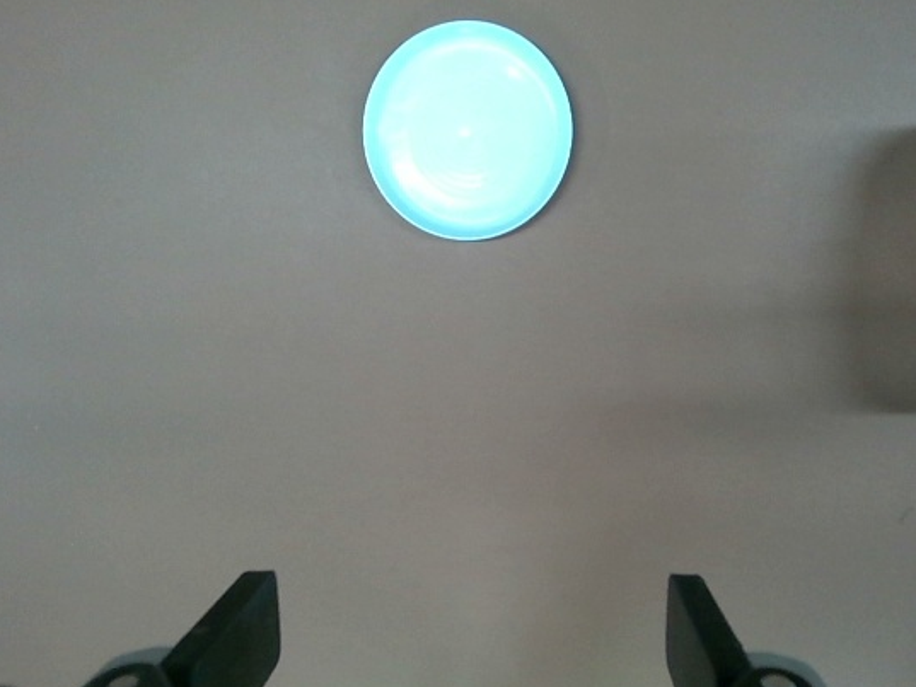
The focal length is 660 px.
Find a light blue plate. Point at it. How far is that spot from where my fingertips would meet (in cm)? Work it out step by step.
Where the fingertips would meet: at (472, 611), depth ~ 16.4 cm
Light blue plate: at (468, 116), depth ~ 58.9 cm
Ahead = object depth - fingertip depth = 58.9 - 16.4 = 42.5 cm
Right of the fingertips ~ -3.0 cm
Down from the fingertips ~ -28.1 cm
Straight-line distance = sqrt(ahead**2 + right**2 + down**2) = sqrt(42.5**2 + (-3.0)**2 + (-28.1)**2) = 51.0 cm
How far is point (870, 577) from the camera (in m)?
0.652
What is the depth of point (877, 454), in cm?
62.7
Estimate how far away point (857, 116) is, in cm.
57.1
